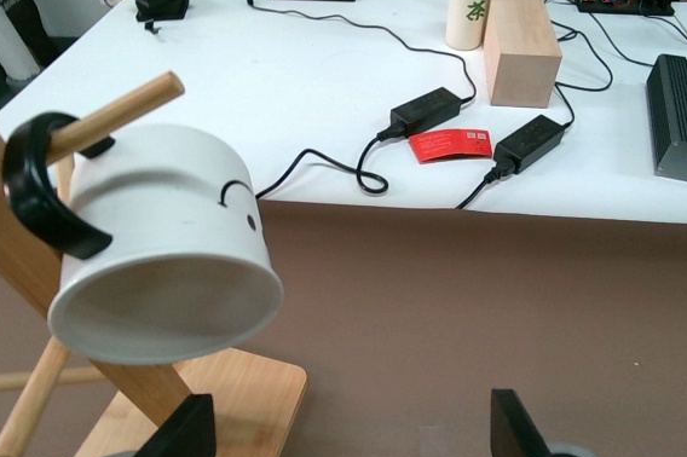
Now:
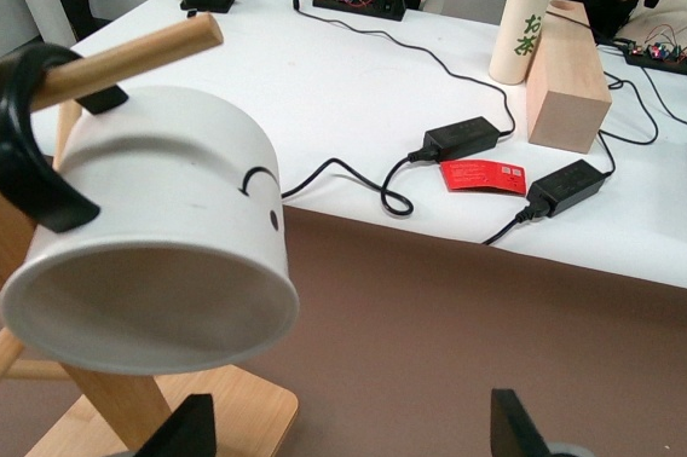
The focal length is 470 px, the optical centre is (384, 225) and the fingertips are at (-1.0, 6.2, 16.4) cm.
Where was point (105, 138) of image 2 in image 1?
[104, 178]
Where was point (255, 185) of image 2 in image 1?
[231, 197]
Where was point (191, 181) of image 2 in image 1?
[179, 203]
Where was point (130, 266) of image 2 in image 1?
[140, 277]
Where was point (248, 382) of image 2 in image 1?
[260, 362]
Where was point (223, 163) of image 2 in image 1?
[202, 183]
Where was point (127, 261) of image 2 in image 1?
[138, 274]
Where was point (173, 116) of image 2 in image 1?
[155, 151]
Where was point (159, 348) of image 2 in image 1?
[176, 340]
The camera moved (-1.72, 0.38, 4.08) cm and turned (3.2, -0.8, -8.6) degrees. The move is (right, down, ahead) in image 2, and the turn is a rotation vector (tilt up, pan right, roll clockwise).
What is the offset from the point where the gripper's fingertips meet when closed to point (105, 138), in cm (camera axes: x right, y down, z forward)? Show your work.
Match in image 1: (104, 178)
Lens distortion: small
Without the rotation = (104, 178) rotated by (-3.2, 0.8, 8.6) degrees = (123, 164)
Disparity in y = 164 - 138 = 26 px
Pixels from centre = 164 - 225 = -61 px
Depth = (focal length × move down - pixels from centre × move ahead) / disparity = (470 × 0.38 - (-61) × 4.08) / 26 = (178.6 - (-248.88)) / 26 = 427.48 / 26 = 16.4 cm
Right of the camera = (x - centre x) × depth / focal length = (105 - 384) × 16.4 / 470 = -9.7 cm
Down from the camera = (y - centre y) × depth / focal length = (138 - 225) × 16.4 / 470 = -3.0 cm
Offset = (right, down, depth) - fingertips = (-9.7, -3.0, 16.4) - (-1.0, 6.2, 16.4) = (-8.7, -9.2, 0.0) cm
Between the fingers? no
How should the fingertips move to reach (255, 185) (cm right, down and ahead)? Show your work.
Match in image 1: (231, 197)
Lens distortion: small, but the point shifts too little to triangulate reliably
Estimated depth ≈ 18.0 cm
Right of the camera = (x - centre x) × depth / focal length = (255 - 384) × 18.0 / 470 = -4.9 cm
Down from the camera = (y - centre y) × depth / focal length = (185 - 225) × 18.0 / 470 = -1.5 cm
Offset = (right, down, depth) - fingertips = (-4.9, -1.5, 18.0) - (-1.0, 6.2, 16.4) = (-3.9, -7.7, 1.6) cm
Between the fingers? no
